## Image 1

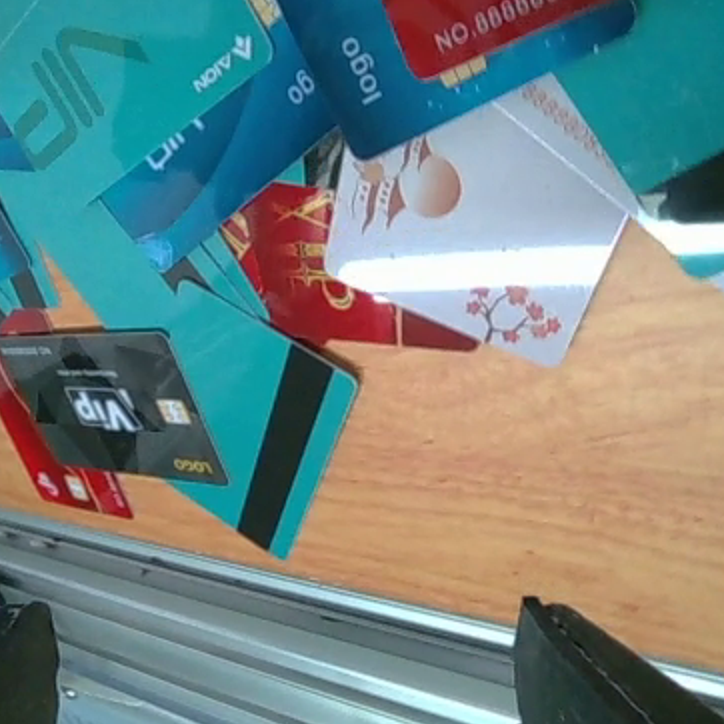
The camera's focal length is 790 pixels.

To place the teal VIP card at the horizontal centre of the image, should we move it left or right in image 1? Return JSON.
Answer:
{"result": "right"}
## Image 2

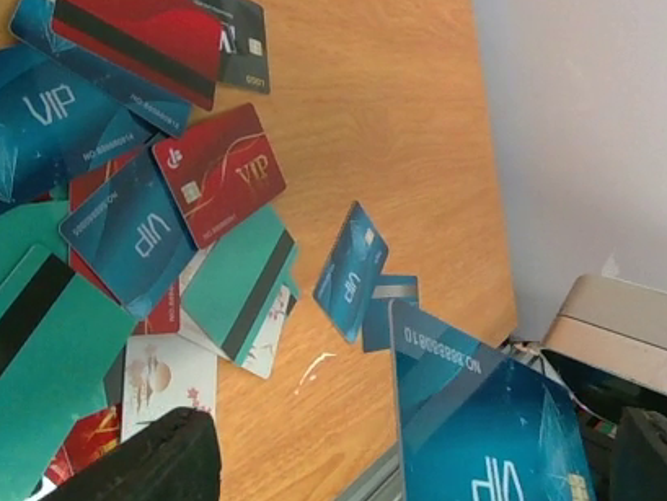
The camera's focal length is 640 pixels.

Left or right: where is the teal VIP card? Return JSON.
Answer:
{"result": "left"}
